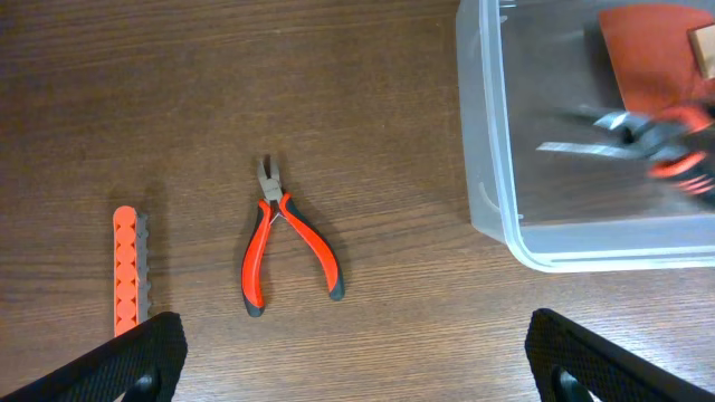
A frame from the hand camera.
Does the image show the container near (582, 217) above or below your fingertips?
The container near (582, 217) appears above the fingertips in the image.

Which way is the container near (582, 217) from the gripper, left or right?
Right!

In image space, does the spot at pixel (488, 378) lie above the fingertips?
No.

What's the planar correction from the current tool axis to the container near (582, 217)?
The gripper should go 6.3 inches to the right and 2.0 inches down.

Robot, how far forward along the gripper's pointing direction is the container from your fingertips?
Looks like 6.2 inches.

